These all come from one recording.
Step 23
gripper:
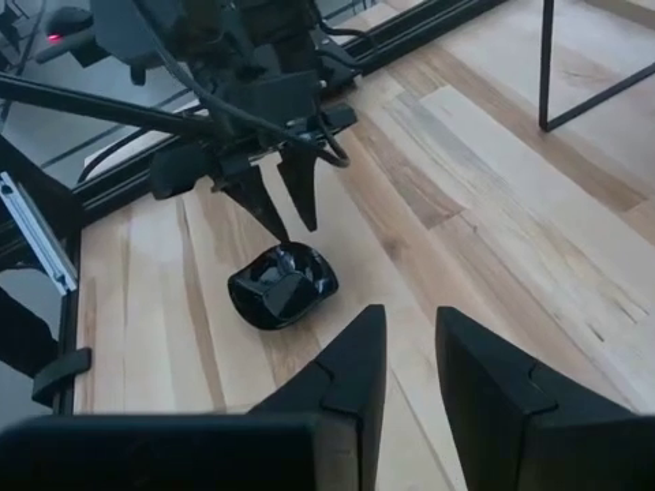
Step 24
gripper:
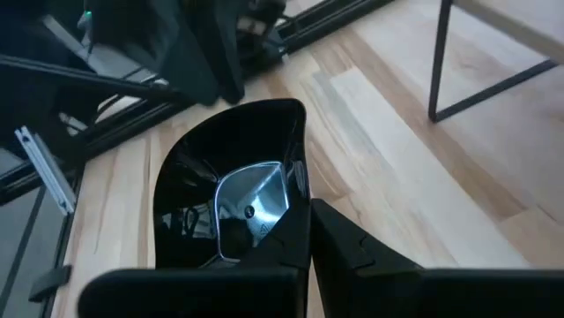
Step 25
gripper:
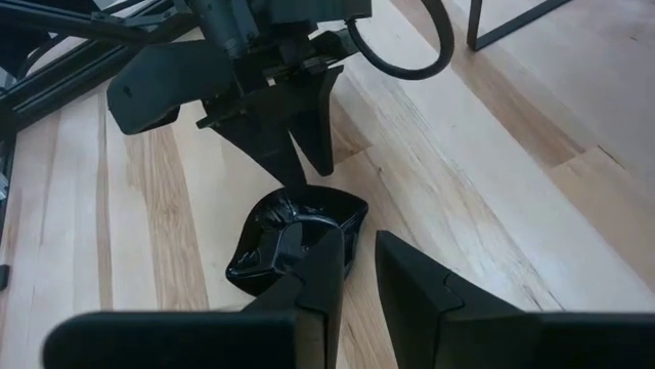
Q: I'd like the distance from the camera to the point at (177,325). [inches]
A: 1.4
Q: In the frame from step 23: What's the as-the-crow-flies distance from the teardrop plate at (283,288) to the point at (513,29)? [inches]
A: 17.4
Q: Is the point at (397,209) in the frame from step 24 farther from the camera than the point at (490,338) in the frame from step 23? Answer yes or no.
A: yes
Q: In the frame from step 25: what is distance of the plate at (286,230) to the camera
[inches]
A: 9.5
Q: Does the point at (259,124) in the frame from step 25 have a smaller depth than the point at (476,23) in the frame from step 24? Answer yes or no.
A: yes
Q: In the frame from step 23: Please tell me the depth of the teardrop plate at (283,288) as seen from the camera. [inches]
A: 15.0
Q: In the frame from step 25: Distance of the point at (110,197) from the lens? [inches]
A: 13.5
